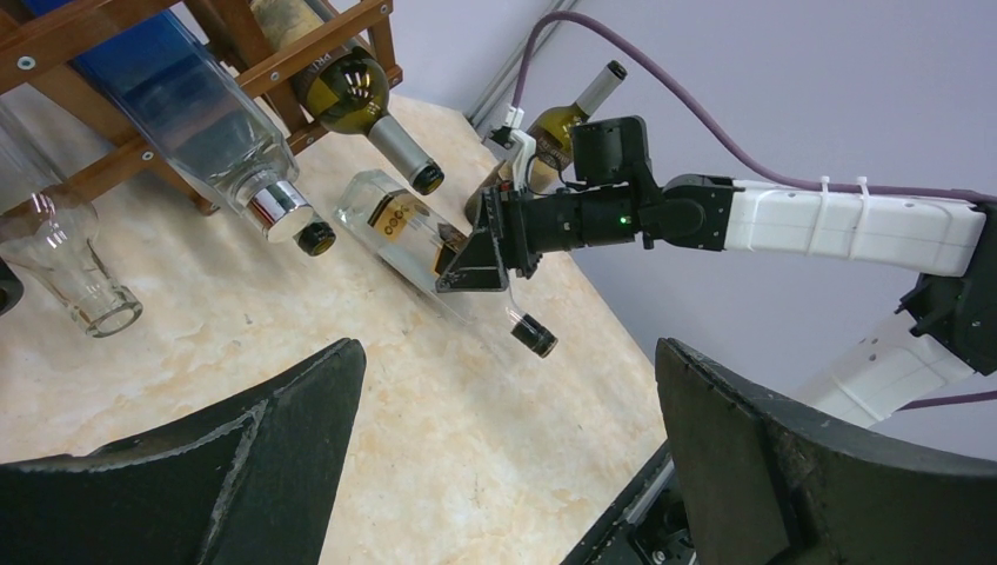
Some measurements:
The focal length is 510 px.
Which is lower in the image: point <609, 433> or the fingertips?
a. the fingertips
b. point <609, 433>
b
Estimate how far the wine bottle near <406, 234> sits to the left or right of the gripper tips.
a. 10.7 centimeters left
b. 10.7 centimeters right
a
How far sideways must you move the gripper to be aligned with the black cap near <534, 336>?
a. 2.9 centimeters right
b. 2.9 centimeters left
a
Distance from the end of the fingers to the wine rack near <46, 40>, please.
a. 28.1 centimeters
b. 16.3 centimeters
a
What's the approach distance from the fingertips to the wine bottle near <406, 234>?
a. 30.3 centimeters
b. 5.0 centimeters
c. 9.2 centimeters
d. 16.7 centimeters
a
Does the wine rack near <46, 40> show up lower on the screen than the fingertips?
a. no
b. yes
a
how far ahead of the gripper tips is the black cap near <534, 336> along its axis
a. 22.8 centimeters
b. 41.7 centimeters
a
